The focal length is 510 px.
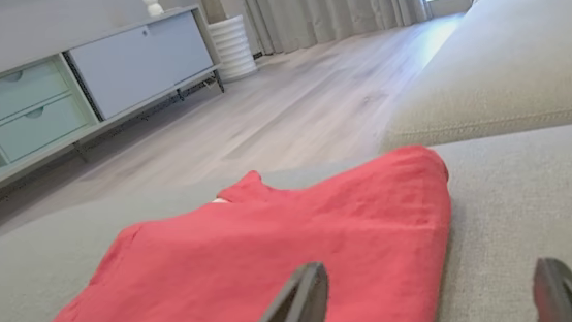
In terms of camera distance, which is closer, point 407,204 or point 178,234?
point 407,204

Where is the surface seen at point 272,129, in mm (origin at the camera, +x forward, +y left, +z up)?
(2251, 49, 127)

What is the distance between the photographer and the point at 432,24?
351.3cm

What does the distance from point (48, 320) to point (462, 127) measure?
45.8 centimetres

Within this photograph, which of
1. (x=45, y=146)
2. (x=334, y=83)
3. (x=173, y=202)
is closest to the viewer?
(x=173, y=202)

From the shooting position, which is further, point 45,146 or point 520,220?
point 45,146

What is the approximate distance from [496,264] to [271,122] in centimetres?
213.7

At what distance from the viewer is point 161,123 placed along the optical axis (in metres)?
3.080

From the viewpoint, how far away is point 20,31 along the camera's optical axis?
9.133 ft

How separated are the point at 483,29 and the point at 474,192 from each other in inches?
28.35

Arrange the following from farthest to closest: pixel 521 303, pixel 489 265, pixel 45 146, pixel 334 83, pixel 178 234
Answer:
pixel 334 83 → pixel 45 146 → pixel 178 234 → pixel 489 265 → pixel 521 303

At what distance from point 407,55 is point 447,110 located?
2.311m

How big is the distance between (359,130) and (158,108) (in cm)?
194.0

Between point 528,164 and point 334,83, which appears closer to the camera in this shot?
point 528,164

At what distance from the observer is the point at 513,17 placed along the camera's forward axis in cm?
94.4

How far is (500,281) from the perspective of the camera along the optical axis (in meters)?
0.231

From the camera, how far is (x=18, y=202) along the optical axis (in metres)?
2.390

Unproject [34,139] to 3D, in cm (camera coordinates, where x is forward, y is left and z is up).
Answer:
(234.5, 96.2, 6.7)

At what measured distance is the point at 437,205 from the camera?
275 mm

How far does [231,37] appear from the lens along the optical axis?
362.0cm

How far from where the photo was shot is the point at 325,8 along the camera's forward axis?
405.6 cm

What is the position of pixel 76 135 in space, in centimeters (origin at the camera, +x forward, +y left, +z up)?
(248.1, 85.6, 9.1)

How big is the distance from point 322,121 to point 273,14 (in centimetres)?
235.8
